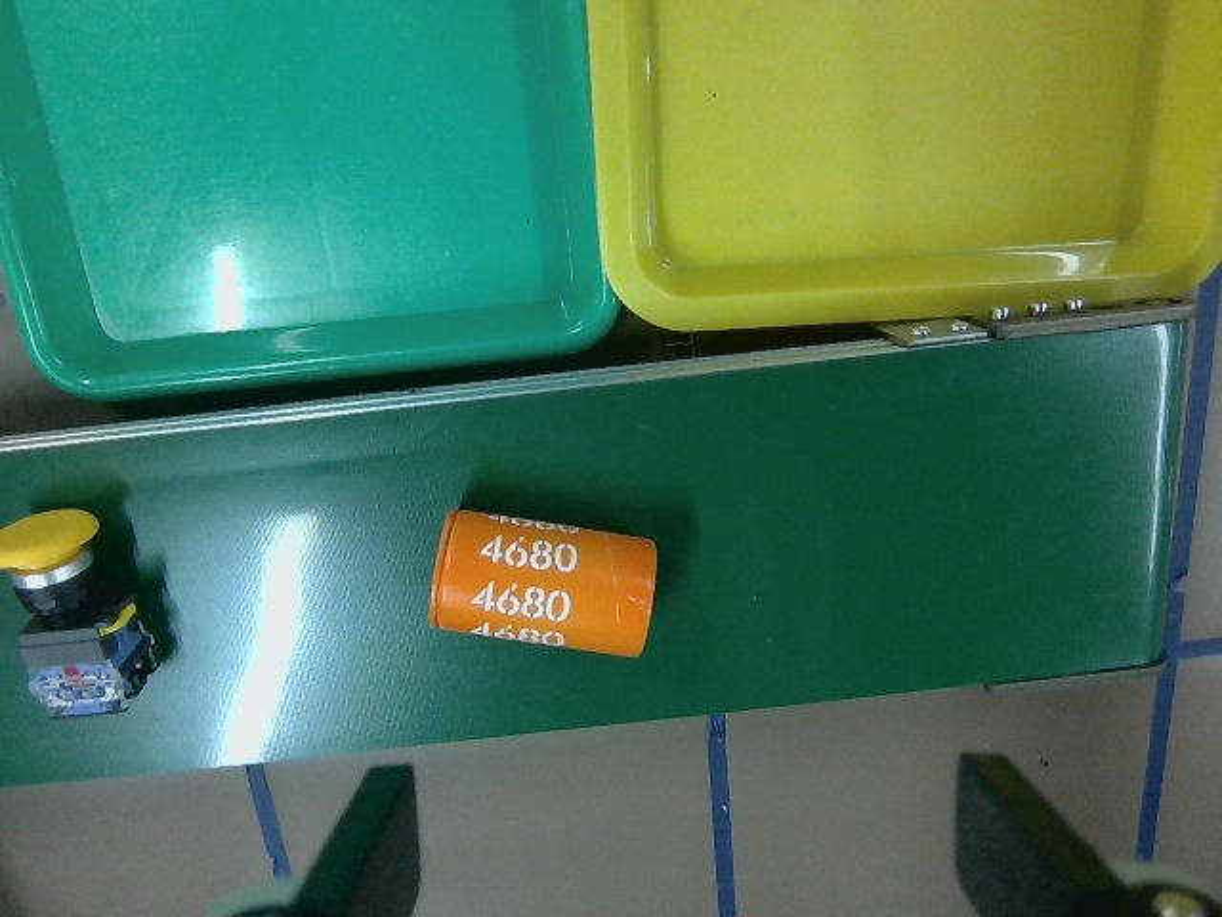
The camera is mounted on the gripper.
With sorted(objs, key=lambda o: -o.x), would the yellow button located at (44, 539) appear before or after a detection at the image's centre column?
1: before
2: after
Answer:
2
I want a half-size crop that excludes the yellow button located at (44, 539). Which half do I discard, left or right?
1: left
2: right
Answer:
1
